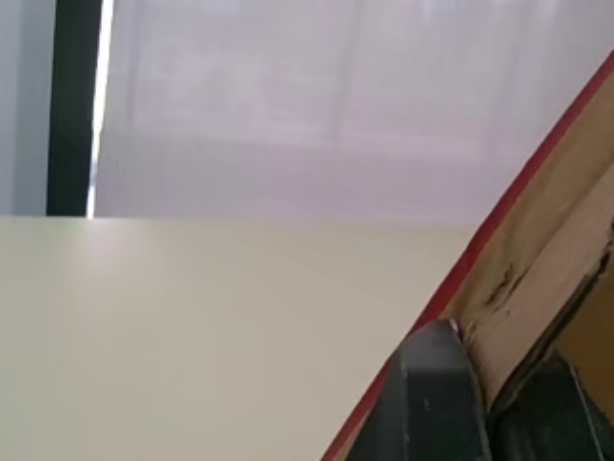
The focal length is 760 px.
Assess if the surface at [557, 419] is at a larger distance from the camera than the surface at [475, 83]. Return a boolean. false
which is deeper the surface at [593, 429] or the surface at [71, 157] surface at [71, 157]
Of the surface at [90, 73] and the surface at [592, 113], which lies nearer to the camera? surface at [592, 113]
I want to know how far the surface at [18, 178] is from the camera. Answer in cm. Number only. 72.6
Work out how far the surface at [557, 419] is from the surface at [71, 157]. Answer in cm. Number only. 71.8
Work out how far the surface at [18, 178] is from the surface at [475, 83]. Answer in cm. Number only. 49.6
